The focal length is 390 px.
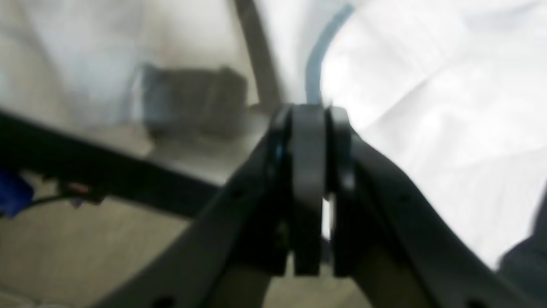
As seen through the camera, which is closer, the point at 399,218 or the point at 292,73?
the point at 399,218

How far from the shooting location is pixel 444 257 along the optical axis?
0.211ft

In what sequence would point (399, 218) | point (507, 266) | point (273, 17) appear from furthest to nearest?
point (507, 266)
point (273, 17)
point (399, 218)

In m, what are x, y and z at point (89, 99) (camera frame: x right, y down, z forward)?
(-0.071, -0.021, 0.162)

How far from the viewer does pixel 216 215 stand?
8.0 centimetres

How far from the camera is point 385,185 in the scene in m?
0.085

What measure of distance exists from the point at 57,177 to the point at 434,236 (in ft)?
0.598

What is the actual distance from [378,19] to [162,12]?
8.8 cm

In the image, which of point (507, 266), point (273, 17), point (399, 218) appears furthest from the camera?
point (507, 266)

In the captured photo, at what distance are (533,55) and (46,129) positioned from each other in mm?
226

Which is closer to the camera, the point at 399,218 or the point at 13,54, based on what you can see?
the point at 399,218

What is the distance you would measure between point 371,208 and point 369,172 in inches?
0.43

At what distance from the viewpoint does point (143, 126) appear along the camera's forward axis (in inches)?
7.35

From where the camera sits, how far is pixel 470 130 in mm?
178

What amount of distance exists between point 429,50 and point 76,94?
14.6 centimetres

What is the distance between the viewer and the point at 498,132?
18.1 centimetres

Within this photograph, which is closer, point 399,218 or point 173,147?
point 399,218

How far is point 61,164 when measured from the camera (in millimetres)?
194

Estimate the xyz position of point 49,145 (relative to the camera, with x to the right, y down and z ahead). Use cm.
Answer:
(-10.0, -0.4, 19.0)

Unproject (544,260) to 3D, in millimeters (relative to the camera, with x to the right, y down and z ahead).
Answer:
(177, 69, 235)

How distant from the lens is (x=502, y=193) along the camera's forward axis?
0.209 metres

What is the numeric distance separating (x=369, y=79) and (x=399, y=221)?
10.9 cm

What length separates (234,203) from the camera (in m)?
0.083
